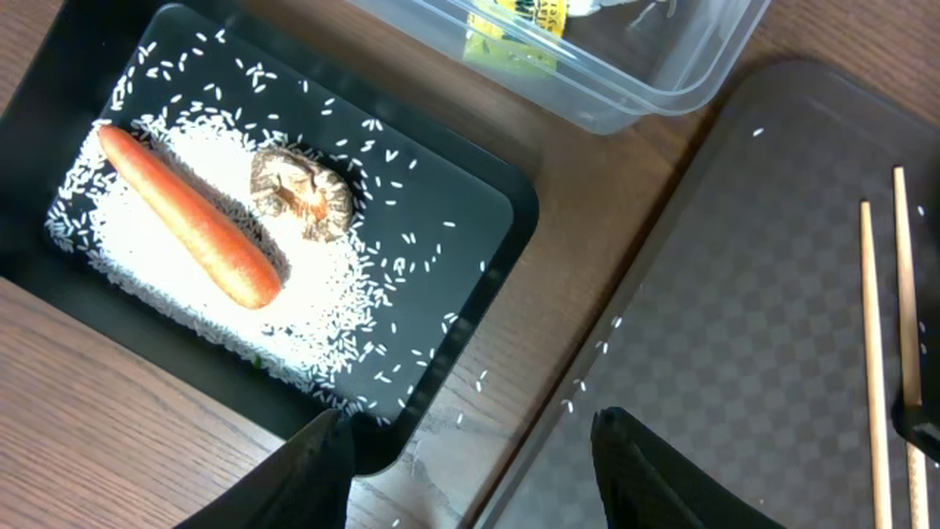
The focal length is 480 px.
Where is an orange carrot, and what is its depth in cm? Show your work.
Location: (232, 262)
Endpoints: (106, 127), (269, 300)
Size in pixels = √((269 - 106)² + (300 - 127)²) = 238 px
Actual size ≈ 13.7 cm
Depth = focal length · actual size / size in pixels = 480 · 13.7 / 238 = 27.6 cm
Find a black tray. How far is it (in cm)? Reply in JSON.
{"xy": [99, 28], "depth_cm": 26.5}
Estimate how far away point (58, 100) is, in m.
0.27
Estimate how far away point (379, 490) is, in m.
0.30
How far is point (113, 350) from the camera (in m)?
0.30
